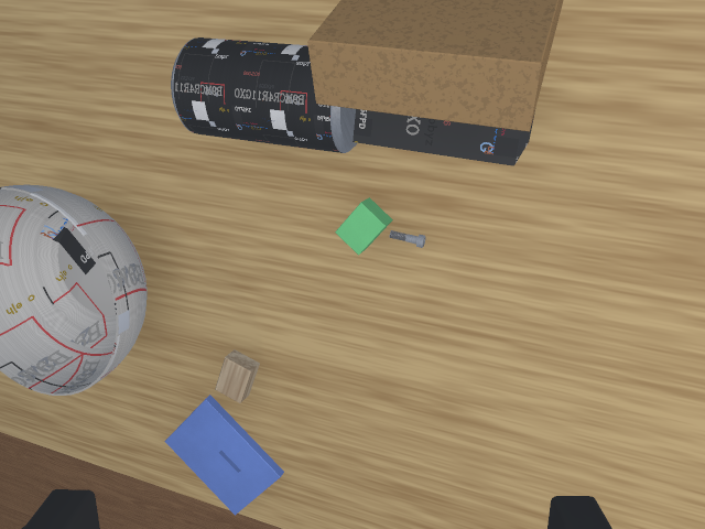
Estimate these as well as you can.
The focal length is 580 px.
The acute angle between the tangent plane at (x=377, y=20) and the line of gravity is 30°.
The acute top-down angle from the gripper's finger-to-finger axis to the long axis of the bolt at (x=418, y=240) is 8°.
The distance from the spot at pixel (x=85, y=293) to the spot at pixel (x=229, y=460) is 8.2 inches.
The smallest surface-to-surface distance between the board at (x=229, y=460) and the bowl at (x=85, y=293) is 3.2 inches.
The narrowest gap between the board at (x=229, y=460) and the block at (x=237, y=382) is 1.0 inches.
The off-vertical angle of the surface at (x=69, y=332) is 43°.
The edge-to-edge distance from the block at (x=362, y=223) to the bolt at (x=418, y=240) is 0.2 inches.
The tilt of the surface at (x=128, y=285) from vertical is 7°.
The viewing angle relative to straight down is 26°.
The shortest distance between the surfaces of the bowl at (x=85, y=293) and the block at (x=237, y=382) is 2.9 inches.
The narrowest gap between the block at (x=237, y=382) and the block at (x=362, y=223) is 5.9 inches.
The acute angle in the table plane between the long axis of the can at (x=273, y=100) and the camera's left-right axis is 5°.
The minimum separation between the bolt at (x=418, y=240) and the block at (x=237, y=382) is 6.7 inches.
